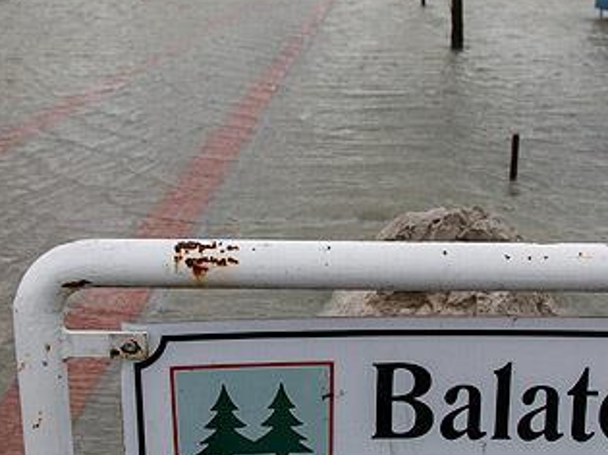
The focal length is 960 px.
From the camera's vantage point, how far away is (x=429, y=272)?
1152mm

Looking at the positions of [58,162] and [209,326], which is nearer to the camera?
[209,326]

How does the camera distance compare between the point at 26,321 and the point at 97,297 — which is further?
the point at 97,297

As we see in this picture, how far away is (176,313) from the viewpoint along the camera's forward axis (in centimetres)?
369

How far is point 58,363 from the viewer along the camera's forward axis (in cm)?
122

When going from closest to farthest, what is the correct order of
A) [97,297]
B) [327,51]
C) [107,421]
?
[107,421]
[97,297]
[327,51]

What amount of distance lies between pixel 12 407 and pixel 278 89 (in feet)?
19.9

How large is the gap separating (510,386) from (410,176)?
183 inches

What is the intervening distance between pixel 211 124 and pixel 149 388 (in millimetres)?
6230

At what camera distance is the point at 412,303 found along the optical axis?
10.9 feet

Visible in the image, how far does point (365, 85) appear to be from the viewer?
9.00 metres

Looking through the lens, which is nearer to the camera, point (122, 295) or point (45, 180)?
point (122, 295)

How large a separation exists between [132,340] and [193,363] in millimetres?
81

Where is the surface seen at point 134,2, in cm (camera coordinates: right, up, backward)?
(-306, 406, -1747)

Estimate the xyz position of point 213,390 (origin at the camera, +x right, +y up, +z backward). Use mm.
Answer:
(-114, -206, -1210)

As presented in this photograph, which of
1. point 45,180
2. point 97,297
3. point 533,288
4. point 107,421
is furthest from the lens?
point 45,180

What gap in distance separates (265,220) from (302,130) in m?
2.23

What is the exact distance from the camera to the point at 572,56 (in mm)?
11034

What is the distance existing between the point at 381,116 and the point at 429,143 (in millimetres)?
971

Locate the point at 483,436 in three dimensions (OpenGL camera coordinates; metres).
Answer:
(0.23, -0.27, -1.23)

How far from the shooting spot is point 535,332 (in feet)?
3.85

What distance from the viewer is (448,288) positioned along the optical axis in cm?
117

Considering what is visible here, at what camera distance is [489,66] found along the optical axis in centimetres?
1018
